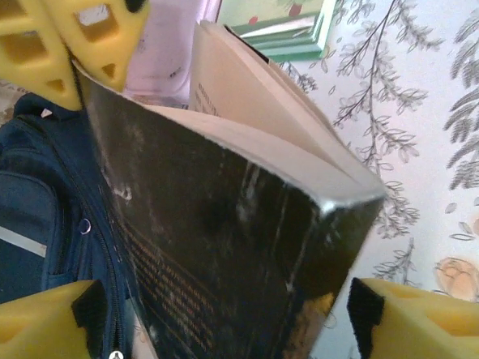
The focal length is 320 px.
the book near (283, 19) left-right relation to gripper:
right
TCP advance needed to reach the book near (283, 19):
6.1 in
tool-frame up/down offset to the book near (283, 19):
up by 3.0 in
